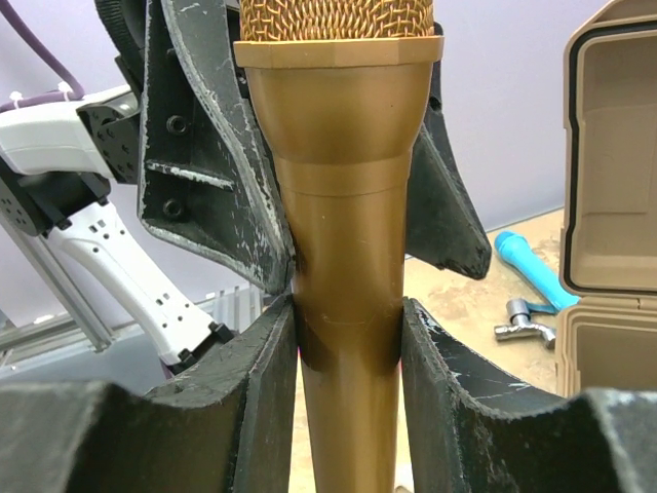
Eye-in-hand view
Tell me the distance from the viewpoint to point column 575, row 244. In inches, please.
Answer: 14.9 in
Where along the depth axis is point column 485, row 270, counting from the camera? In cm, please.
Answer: 15.5 cm
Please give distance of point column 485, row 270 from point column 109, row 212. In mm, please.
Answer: 461 mm
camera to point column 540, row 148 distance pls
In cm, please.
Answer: 81.8 cm
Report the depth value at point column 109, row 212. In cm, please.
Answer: 50.5 cm
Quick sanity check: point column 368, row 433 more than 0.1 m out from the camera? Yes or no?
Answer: Yes
